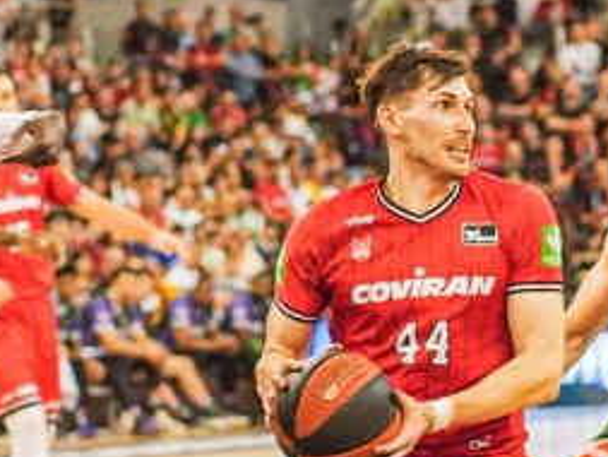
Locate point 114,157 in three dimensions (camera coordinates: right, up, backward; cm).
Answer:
(-183, 68, -2434)

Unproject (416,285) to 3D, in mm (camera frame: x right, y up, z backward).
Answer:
(305, -152, -6849)

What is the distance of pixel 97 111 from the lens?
2546 centimetres

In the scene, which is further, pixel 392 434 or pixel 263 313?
pixel 263 313

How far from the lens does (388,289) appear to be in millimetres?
6863

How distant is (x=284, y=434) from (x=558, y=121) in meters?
19.9

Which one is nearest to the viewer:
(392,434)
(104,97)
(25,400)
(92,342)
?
(392,434)

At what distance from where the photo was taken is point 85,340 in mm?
21208

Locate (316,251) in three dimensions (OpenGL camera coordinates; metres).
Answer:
(0.03, -0.06, -6.95)

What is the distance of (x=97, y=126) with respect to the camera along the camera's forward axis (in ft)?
80.7

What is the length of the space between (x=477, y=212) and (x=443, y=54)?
45 centimetres

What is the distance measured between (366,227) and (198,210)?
1663cm

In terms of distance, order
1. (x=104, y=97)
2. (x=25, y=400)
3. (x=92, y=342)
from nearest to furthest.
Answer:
1. (x=25, y=400)
2. (x=92, y=342)
3. (x=104, y=97)

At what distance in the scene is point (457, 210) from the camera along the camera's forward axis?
6.94 meters

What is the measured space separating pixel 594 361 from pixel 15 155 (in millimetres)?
16403

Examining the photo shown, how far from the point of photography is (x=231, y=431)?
2200 cm

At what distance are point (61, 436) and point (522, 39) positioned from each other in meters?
10.0

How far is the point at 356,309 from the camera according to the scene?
272 inches

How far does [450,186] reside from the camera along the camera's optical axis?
23.0 feet

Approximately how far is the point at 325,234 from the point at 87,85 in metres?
18.7

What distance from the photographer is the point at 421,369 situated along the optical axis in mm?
6843

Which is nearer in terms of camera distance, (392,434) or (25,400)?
(392,434)

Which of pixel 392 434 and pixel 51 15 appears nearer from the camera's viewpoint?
pixel 392 434
